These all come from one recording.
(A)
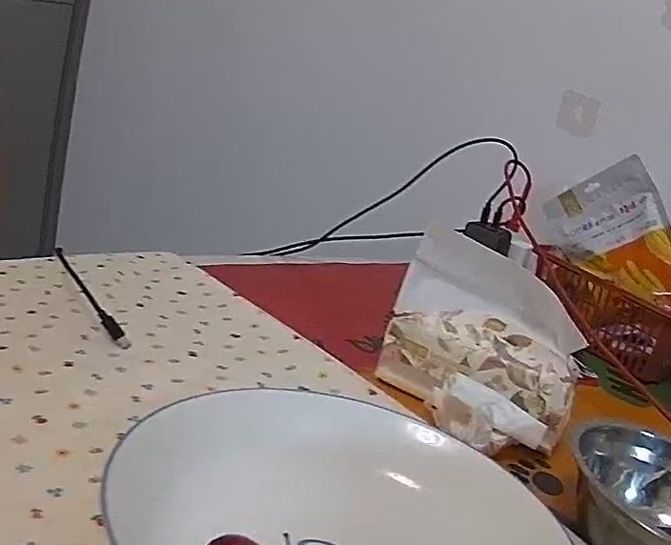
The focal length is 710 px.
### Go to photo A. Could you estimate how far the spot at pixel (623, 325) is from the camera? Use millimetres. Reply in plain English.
Close to 724mm.

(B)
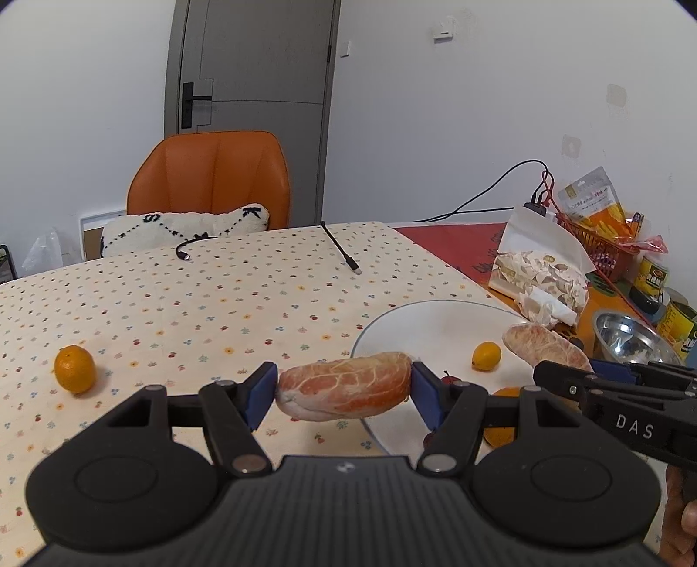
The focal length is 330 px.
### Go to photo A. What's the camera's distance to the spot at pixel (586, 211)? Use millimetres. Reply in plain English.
Maybe 823mm.

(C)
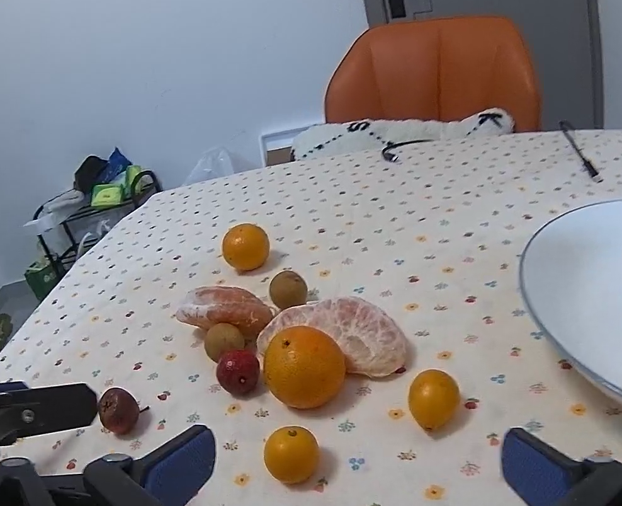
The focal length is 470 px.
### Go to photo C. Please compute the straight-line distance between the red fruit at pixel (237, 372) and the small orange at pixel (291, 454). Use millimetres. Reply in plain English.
Roughly 69mm in a straight line.

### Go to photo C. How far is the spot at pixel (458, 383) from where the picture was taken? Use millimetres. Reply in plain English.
Approximately 220mm.

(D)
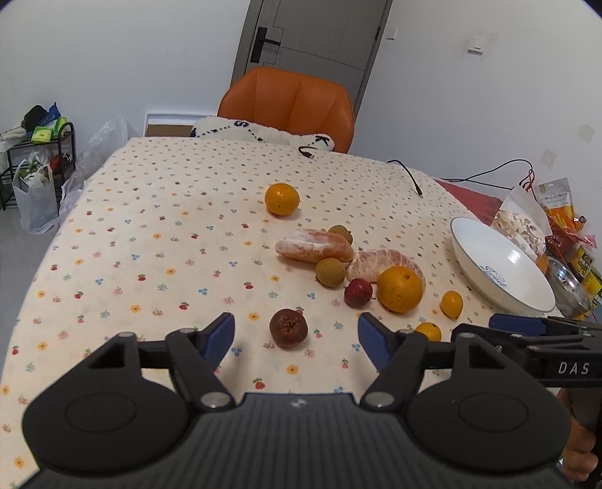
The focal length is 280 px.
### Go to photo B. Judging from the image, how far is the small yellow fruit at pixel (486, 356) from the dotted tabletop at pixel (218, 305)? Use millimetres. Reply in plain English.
Somewhere around 261mm.

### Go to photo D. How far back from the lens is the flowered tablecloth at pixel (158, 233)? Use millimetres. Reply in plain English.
244mm, roughly.

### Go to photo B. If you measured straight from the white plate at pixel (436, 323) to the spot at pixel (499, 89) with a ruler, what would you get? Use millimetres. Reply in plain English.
Straight line: 868mm.

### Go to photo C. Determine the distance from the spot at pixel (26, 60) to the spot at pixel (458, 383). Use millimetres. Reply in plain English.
About 2317mm.

